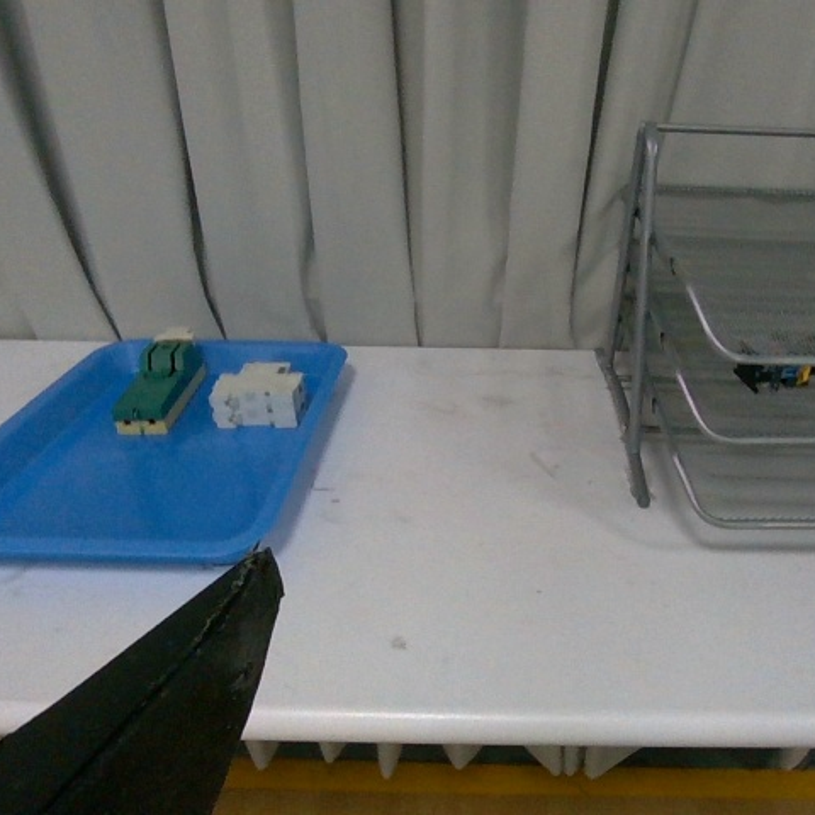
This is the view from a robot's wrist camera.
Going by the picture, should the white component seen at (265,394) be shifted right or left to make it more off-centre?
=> Left.
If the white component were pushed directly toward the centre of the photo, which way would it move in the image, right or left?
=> Right.
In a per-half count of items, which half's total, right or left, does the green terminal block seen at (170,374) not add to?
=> Right.
